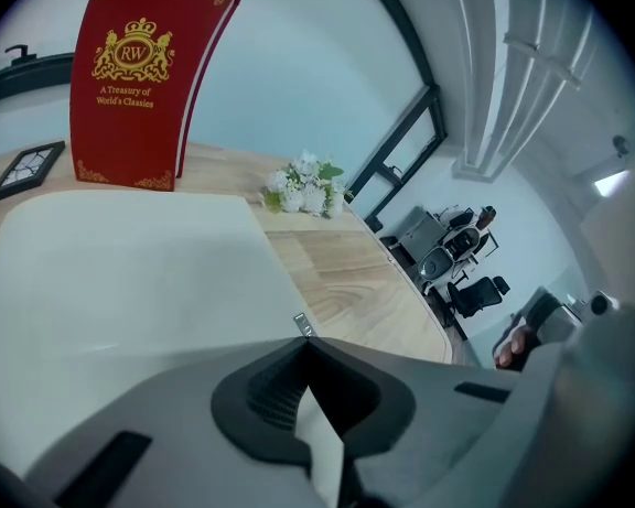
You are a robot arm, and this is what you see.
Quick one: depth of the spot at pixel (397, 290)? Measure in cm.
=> roughly 35.7 centimetres
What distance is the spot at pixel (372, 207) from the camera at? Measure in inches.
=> roughly 86.9 inches
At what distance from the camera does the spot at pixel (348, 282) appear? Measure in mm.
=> roughly 274 millimetres
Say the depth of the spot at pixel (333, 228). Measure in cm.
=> roughly 37.1 centimetres
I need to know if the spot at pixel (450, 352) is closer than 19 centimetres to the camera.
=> no
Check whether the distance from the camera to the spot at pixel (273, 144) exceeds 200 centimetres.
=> no
